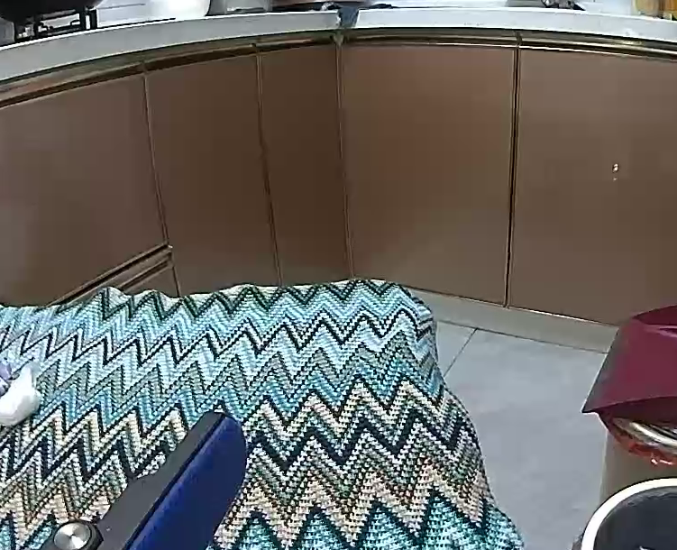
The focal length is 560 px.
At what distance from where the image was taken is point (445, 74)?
3.902 feet

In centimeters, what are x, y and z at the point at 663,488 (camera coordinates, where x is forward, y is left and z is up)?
(55.3, -37.8, -26.7)

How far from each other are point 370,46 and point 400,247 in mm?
522

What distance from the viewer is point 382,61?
126.0 cm

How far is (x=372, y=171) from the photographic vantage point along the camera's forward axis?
1397 millimetres

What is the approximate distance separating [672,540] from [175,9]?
1.532 meters

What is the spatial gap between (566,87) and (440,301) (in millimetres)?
650

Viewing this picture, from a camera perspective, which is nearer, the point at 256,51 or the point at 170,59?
the point at 170,59

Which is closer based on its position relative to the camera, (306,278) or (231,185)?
(231,185)

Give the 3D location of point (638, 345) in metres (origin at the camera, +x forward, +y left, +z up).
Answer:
(0.765, -0.459, -0.115)

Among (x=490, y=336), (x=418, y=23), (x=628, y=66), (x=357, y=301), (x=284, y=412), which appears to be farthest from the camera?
(x=490, y=336)

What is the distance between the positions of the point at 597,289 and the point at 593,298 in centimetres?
2.6

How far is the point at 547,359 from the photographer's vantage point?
126.9cm

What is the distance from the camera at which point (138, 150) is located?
2.897 ft

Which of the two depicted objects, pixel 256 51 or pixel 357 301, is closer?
pixel 357 301

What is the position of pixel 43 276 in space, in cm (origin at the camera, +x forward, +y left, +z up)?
(76.5, 45.8, -0.5)

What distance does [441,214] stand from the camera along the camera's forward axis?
1340 millimetres

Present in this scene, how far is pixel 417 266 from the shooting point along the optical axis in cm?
144.2

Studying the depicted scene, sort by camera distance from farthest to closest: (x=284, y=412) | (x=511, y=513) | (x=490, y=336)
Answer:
1. (x=490, y=336)
2. (x=511, y=513)
3. (x=284, y=412)

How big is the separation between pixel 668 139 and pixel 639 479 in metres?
0.709

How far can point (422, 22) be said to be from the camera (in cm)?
116.7

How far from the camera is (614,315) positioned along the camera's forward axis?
1.198 metres

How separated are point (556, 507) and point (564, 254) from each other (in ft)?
1.954
